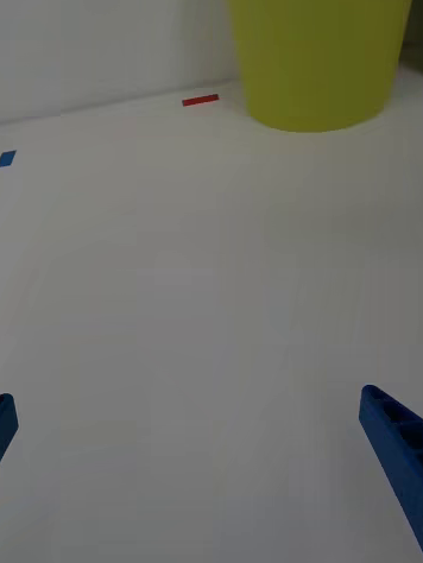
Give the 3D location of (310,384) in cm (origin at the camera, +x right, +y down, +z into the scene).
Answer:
(5.8, 6.1, 28.0)

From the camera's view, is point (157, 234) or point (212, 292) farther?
point (157, 234)

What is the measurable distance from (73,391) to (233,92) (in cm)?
43.6

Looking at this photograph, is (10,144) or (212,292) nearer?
(212,292)

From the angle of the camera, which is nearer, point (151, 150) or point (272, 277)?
point (272, 277)

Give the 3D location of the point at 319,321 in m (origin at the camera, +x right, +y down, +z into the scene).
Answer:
(0.071, 0.026, 0.312)

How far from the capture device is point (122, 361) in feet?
1.02

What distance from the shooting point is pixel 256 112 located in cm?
51.2

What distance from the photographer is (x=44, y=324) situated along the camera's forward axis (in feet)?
1.12

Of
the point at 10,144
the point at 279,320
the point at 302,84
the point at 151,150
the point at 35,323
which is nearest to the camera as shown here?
the point at 279,320

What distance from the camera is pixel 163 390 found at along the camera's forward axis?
0.952 ft

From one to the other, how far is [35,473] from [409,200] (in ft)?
1.11

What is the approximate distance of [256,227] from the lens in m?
0.39

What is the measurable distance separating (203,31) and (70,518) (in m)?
0.54

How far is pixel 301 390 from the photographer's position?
0.28 metres

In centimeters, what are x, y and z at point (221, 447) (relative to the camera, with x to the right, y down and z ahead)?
(0.5, 9.1, 26.0)

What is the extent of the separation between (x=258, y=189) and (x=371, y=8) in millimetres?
181

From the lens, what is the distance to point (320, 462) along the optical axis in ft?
0.81

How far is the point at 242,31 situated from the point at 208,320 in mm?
295

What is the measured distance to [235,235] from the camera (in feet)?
1.26

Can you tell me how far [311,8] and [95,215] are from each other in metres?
0.26

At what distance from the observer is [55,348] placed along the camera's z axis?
12.81 inches

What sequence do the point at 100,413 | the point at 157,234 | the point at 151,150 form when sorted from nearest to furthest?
the point at 100,413
the point at 157,234
the point at 151,150
